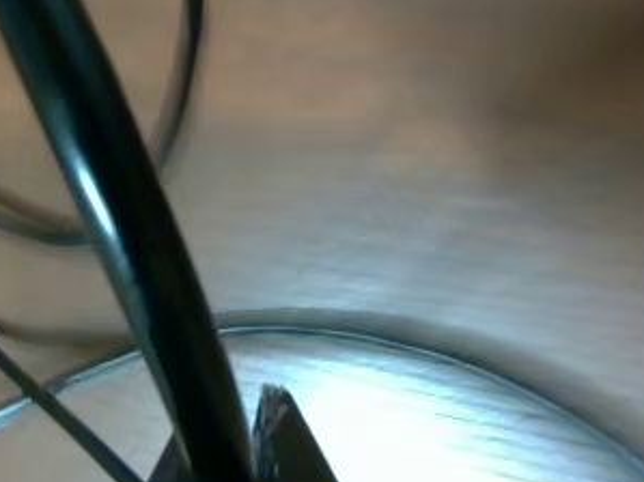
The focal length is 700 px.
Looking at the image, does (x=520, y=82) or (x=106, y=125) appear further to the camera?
(x=520, y=82)

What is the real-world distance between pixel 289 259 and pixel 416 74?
2.11 inches

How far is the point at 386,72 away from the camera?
0.161 m

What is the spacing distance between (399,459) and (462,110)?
0.083m

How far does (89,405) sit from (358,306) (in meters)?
0.089

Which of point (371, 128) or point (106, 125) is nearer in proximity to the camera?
point (106, 125)

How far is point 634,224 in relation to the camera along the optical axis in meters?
0.151

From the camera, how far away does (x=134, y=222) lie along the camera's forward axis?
0.060 m

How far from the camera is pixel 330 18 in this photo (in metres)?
0.163

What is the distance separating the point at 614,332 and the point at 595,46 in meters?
0.059

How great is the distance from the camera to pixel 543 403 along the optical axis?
0.162m

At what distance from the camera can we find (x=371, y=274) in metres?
0.169

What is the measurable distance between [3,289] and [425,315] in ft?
0.420

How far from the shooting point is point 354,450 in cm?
17.7

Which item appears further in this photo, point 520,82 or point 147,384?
point 147,384

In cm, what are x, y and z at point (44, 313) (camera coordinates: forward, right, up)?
(20.3, -8.4, -2.2)

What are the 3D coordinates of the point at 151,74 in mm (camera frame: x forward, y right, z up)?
(180, -45, 44)

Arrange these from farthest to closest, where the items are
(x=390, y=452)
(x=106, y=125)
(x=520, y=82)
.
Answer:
(x=390, y=452), (x=520, y=82), (x=106, y=125)

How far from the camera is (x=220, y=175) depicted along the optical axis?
17.8 cm

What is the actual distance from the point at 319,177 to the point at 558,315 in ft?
0.198

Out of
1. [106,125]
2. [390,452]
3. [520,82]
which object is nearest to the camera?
[106,125]

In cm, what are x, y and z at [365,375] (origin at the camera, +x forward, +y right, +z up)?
(17.3, 1.0, -3.2)

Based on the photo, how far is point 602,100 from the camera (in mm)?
149
